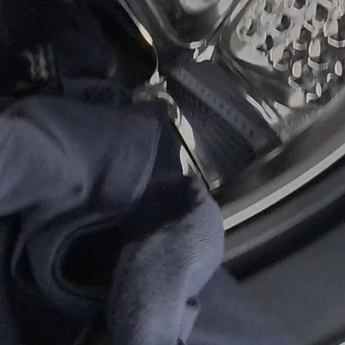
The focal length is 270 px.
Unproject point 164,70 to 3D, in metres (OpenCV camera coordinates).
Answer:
(-0.008, -0.119, 0.300)

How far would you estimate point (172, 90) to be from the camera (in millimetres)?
288

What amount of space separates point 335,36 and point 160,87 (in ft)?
0.619

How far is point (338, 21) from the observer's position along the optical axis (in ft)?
0.661

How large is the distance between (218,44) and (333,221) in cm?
25.2

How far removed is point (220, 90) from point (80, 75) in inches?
6.18

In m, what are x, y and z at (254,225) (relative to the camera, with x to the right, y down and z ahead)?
(0.040, 0.026, 0.130)

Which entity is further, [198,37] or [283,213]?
[198,37]

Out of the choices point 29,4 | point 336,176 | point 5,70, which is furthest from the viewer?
point 5,70

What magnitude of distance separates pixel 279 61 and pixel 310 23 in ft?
0.157

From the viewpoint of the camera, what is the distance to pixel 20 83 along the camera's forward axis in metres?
0.271

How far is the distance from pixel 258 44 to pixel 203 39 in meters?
0.068

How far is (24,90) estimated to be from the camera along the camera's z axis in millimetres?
273

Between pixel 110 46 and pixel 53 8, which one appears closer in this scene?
pixel 53 8

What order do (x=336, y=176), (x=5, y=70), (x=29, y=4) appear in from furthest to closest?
1. (x=5, y=70)
2. (x=29, y=4)
3. (x=336, y=176)

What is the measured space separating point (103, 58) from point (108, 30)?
0.119 feet

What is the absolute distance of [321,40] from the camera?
215 millimetres

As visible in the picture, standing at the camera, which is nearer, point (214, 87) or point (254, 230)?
point (254, 230)

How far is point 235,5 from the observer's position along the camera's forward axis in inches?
10.77

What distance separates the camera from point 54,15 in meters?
0.219

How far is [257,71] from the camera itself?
0.869 ft

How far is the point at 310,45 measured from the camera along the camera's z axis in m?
0.222

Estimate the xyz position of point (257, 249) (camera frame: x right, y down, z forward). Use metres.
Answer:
(0.041, 0.036, 0.125)
